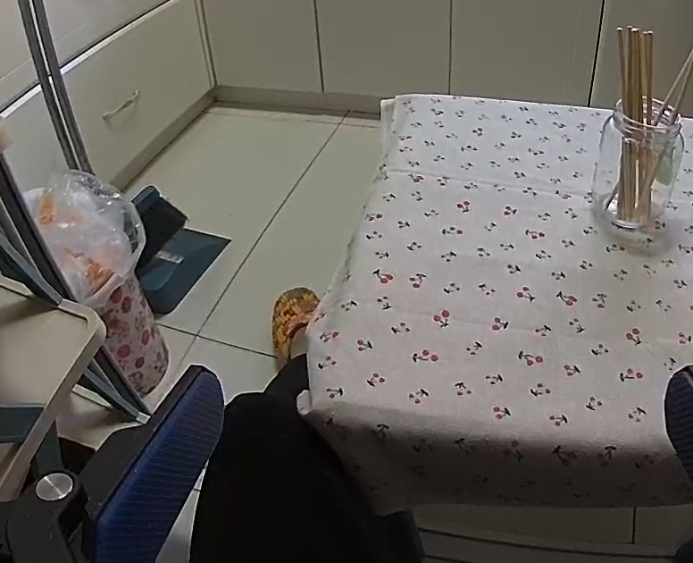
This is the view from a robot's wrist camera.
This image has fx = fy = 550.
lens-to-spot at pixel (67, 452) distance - 47.3 centimetres
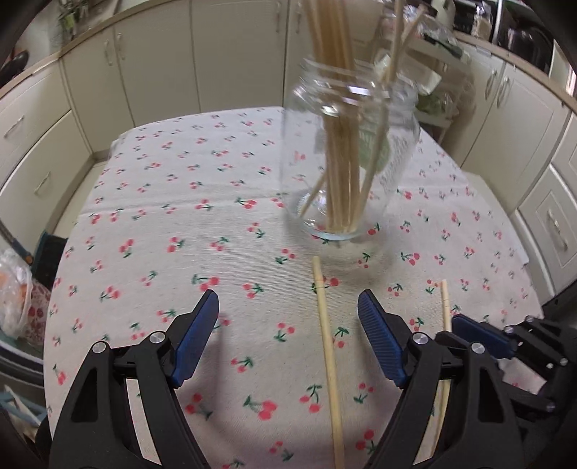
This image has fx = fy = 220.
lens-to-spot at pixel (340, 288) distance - 14.4 centimetres
